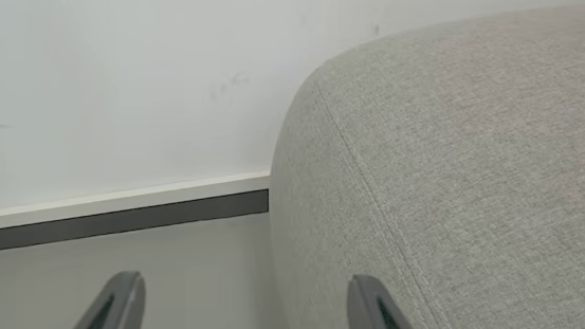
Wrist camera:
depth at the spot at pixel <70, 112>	647 mm
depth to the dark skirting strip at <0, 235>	713 mm
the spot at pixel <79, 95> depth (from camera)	639 mm
